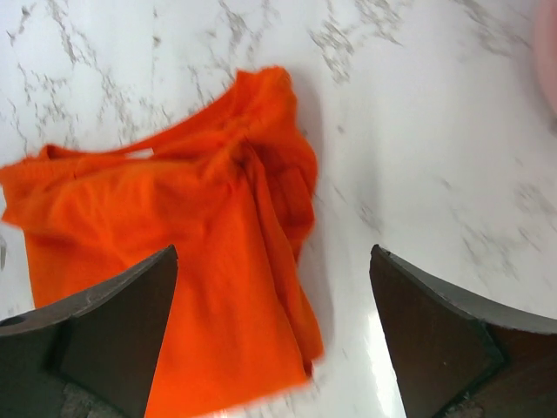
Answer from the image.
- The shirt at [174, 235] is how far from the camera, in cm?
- About 22.2 cm
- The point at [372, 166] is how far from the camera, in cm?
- About 24.5 cm
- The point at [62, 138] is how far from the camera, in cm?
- About 28.8 cm
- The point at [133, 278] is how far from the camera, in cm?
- About 10.8 cm
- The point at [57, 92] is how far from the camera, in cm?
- About 29.3 cm
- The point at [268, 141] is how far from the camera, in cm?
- About 22.0 cm
